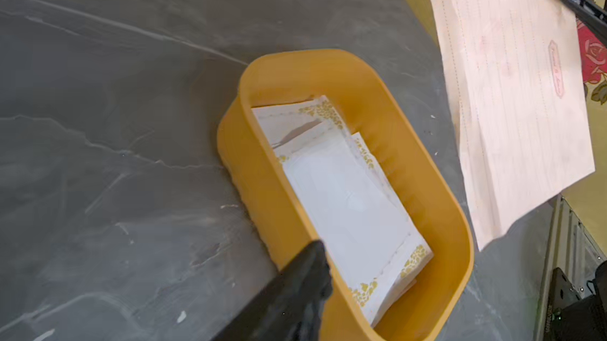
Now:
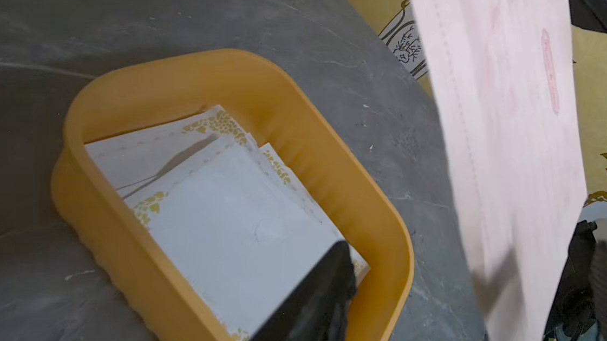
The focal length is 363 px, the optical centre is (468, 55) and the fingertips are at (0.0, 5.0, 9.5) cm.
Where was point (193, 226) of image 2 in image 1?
[305, 187]
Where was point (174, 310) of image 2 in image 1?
[298, 241]
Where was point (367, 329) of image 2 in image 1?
[430, 304]
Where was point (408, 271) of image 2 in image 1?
[467, 264]
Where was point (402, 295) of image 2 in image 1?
[460, 284]
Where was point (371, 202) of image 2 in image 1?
[438, 196]
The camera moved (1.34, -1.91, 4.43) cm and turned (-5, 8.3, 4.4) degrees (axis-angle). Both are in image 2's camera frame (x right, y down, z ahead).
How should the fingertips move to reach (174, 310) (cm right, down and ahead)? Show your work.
Same point in image 1: (298, 241)
Lens distortion: small
With the camera's turn undone = (298, 241) rotated by (5, -8.3, -4.4) degrees = (253, 230)
Disparity in y = 230 - 310 = -80 px
Pixels from centre = 230 - 55 = 175 px
Depth = (focal length × move down - pixels from centre × move ahead) / disparity = (363 × (-1.91) - 175 × 4.43) / (-80) = (-693.33 - 775.25) / (-80) = -1468.58 / (-80) = 18.4 cm
Right of the camera ≈ -15.0 cm
Down from the camera ≈ 12.1 cm
From the fingertips = (right, down, depth) - fingertips = (-15.0, 12.1, 18.4) - (0.0, 5.0, 9.5) = (-15.0, 7.1, 8.9) cm
Between the fingers? no
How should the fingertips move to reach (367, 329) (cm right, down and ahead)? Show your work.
Same point in image 1: (430, 304)
Lens distortion: small
With the camera's turn undone = (430, 304) rotated by (5, -8.3, -4.4) degrees = (397, 269)
Disparity in y = 269 - 329 = -60 px
Pixels from centre = 269 - 55 = 214 px
Depth = (focal length × move down - pixels from centre × move ahead) / disparity = (363 × (-1.91) - 214 × 4.43) / (-60) = (-693.33 - 948.02) / (-60) = -1641.35 / (-60) = 27.4 cm
Right of the camera ≈ -7.7 cm
Down from the camera ≈ 19.5 cm
From the fingertips = (right, down, depth) - fingertips = (-7.7, 19.5, 27.4) - (0.0, 5.0, 9.5) = (-7.7, 14.5, 17.9) cm
Between the fingers? no
